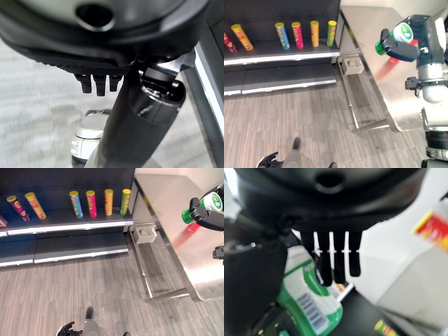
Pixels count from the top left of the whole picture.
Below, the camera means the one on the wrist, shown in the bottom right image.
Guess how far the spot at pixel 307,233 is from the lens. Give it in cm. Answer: About 9.7 cm.
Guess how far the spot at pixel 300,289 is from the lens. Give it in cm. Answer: About 8.3 cm.
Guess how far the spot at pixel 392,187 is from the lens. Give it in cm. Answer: About 4.6 cm.
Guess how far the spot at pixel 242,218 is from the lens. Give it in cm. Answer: About 6.1 cm.
